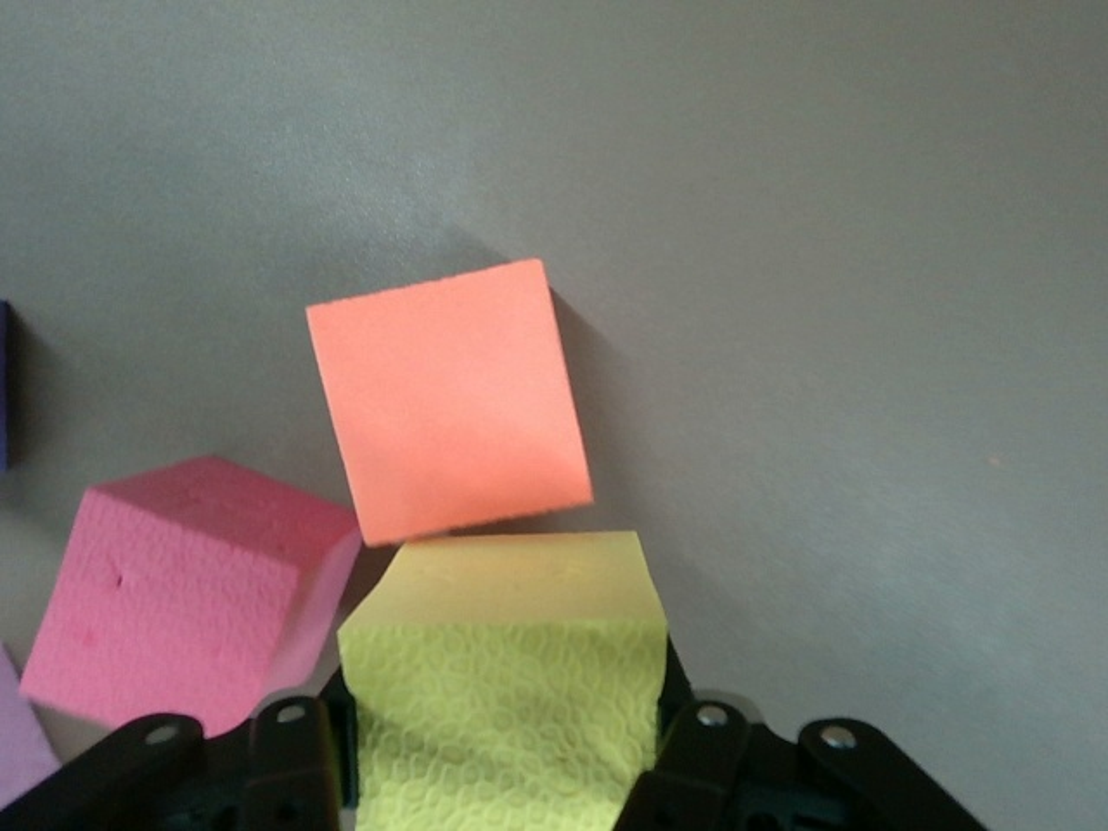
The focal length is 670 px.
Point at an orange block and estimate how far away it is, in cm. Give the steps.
Position in the image: (452, 404)
Endpoints: (423, 283), (476, 523)
Span in pixels = √((476 - 423)² + (523 - 283)²) = 246 px
True span ≈ 6.1 cm
Distance = focal length · true span / span in pixels = 670 · 6.1 / 246 = 16.6 cm
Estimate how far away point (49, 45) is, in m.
0.220
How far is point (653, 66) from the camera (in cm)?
21.6
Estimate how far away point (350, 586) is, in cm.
23.2
